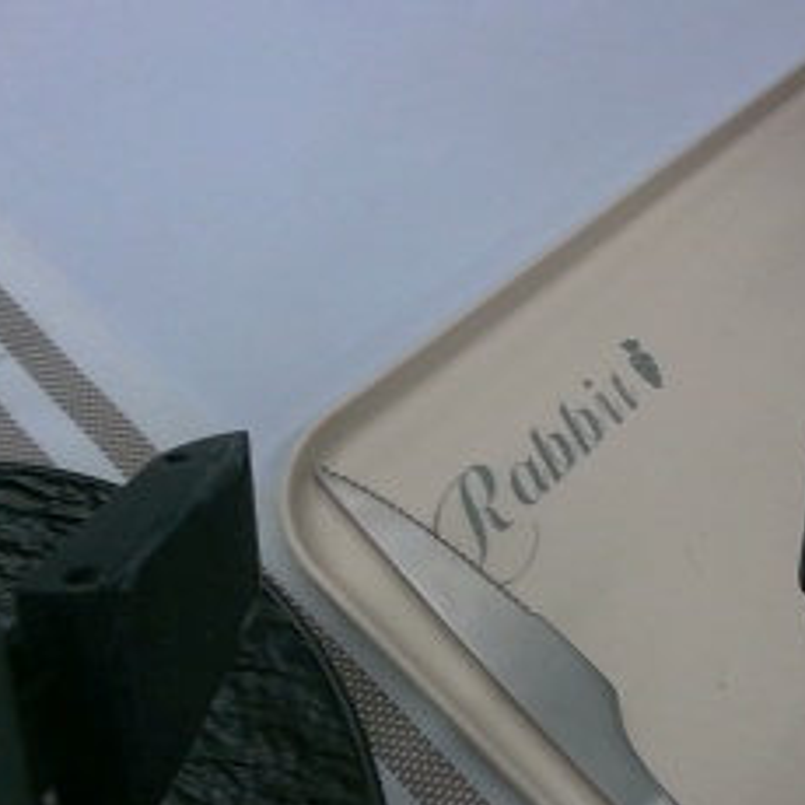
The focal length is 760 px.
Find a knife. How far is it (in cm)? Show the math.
Pixel: (551, 680)
Edges: (490, 670), (544, 619)
Size in the image = √((544 − 490)² + (670 − 619)²) = 74 px
Actual size ≈ 1.9 cm
Distance from the camera = focal length × actual size ÷ size in the image = 760 × 1.9 ÷ 74 = 19.5 cm
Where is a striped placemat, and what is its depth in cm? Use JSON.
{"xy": [36, 393], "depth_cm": 22.4}
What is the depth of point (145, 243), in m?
0.261
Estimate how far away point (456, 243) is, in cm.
27.7
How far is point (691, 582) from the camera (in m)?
0.208
